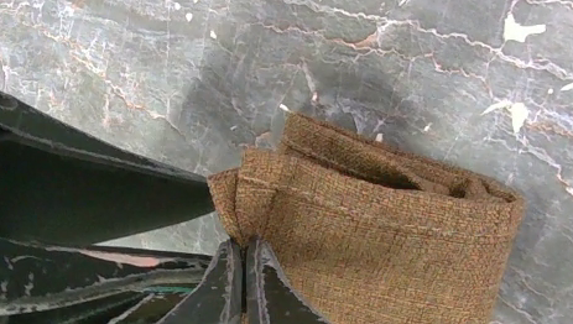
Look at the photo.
Point x=567, y=0 appears at a camera distance of sixteen centimetres.
The Euclidean distance from point x=16, y=16 to point x=503, y=163 measures twenty-two centimetres.
The z-distance from the camera to point x=297, y=104 is nineteen centimetres.
